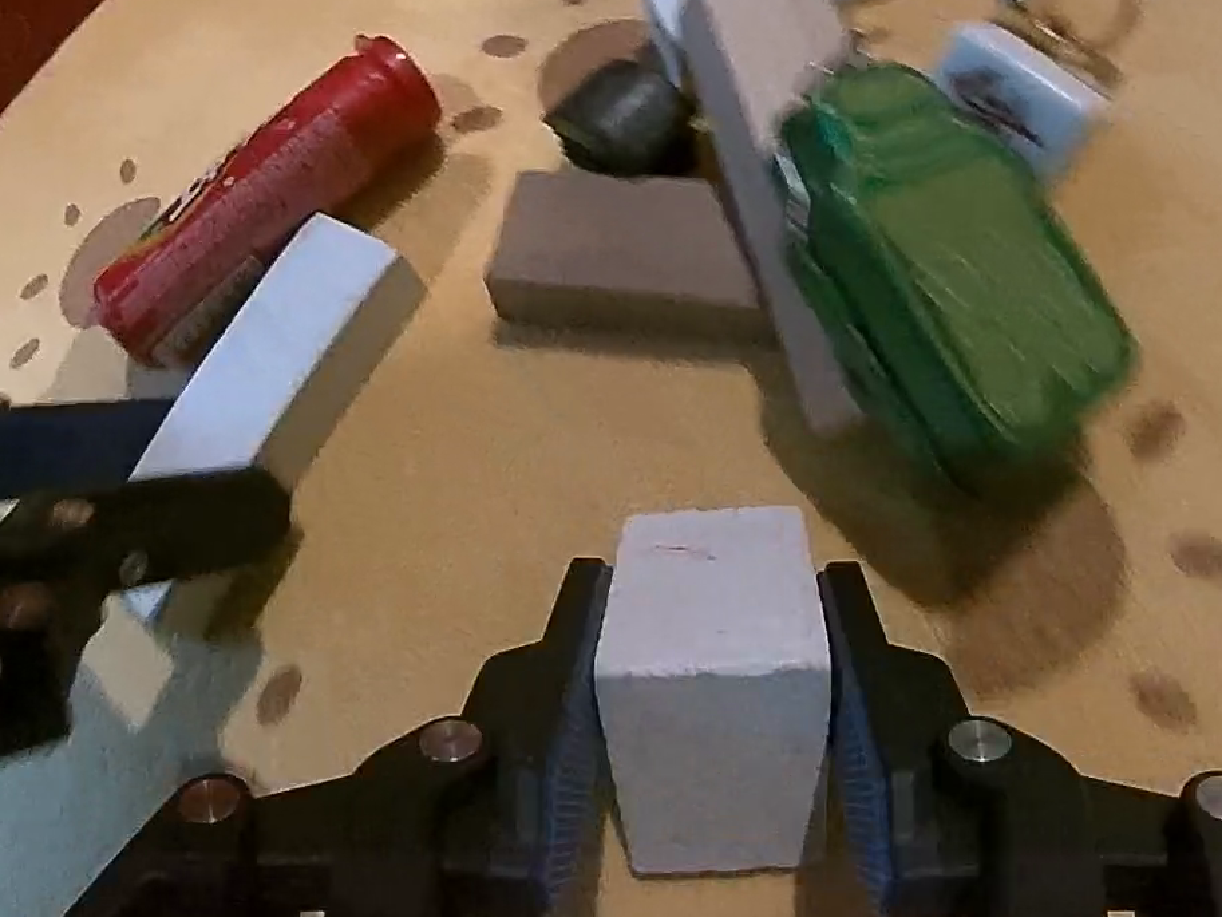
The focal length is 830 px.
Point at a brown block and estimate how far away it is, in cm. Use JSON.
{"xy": [586, 253], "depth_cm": 16.0}
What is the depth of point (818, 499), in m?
0.148
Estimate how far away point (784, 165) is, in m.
0.134
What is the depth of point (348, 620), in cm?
14.6
